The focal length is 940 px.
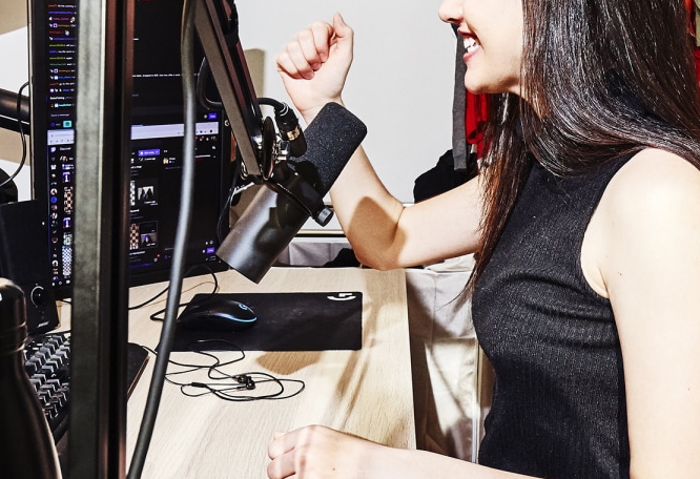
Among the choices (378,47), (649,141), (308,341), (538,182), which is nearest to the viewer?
(649,141)

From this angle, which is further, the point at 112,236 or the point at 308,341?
the point at 308,341

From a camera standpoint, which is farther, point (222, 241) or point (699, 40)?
point (699, 40)

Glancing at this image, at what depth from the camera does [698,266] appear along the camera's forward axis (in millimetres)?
824

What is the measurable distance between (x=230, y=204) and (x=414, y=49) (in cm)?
190

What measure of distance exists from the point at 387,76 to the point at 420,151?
0.23m

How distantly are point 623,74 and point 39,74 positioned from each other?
85 cm

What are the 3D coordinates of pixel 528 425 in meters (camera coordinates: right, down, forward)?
(0.19, 0.20, 1.03)

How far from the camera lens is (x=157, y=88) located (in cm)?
157

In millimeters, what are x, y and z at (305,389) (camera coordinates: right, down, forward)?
(-56, 183, 1177)

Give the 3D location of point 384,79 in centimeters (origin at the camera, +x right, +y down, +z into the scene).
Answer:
(9, -45, 258)

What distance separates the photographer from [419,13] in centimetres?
255

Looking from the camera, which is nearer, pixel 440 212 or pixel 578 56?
pixel 578 56

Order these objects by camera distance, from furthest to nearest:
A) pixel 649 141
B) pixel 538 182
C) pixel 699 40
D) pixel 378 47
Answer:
pixel 378 47
pixel 699 40
pixel 538 182
pixel 649 141

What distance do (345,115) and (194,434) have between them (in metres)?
0.39

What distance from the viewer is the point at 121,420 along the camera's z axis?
341mm

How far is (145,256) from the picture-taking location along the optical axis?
158cm

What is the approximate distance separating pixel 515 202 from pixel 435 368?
103 cm

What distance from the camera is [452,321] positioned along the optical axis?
2.14 metres

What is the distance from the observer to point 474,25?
3.51 ft

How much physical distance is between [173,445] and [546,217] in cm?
47

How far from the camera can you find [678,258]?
83 centimetres

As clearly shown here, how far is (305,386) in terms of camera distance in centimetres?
119
